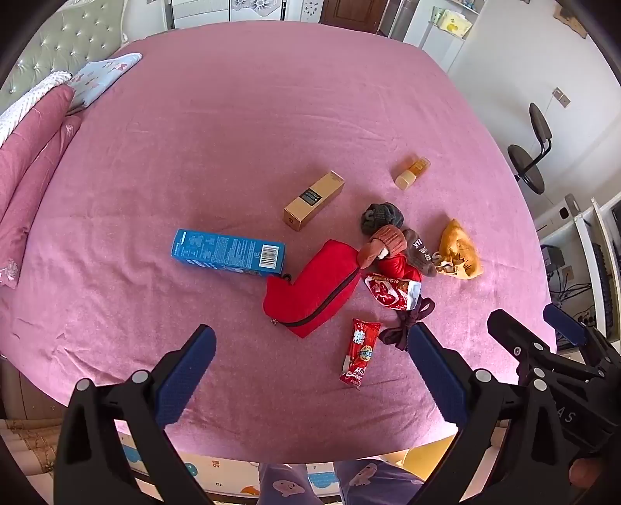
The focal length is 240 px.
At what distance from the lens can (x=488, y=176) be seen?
0.544 m

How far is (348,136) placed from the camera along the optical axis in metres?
0.507

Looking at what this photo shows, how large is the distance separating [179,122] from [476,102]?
1.834 m

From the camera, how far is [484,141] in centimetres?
63.3

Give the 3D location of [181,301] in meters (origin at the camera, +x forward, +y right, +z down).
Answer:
(0.335, -0.207, 0.067)

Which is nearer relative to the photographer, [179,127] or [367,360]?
[367,360]

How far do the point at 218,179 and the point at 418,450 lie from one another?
2.080 ft

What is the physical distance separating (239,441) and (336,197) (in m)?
0.444

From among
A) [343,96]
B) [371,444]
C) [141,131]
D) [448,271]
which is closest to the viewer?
[371,444]

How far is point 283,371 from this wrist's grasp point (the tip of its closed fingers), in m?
0.228

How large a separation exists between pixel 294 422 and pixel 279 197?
0.375 metres

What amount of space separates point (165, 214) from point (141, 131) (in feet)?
1.081

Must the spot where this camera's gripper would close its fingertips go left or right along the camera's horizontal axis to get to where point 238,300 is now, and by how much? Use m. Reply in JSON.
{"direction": "left", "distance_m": 0.112}

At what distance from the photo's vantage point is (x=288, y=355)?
0.326 meters

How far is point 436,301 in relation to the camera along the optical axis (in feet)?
1.263

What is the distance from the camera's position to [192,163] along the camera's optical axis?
434mm

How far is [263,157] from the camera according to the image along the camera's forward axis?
45.4 cm

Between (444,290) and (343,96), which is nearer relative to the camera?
(444,290)

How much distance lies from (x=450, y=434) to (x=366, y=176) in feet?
1.798

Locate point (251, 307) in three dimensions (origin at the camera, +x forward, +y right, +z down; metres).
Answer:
(0.347, -0.090, 0.073)

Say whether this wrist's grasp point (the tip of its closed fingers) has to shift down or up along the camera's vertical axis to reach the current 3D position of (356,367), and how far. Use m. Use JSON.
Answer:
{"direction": "down", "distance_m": 0.117}

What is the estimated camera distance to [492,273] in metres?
0.421

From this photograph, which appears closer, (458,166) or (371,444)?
(371,444)

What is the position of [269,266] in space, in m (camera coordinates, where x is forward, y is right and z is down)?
(0.330, -0.058, 0.010)

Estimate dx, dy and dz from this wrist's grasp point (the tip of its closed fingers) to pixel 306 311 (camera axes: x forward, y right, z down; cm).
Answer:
(18.2, -0.6, 3.4)

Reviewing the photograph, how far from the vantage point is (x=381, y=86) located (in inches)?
25.24

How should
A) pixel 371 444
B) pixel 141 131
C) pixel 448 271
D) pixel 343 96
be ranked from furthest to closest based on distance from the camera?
pixel 343 96 → pixel 141 131 → pixel 448 271 → pixel 371 444
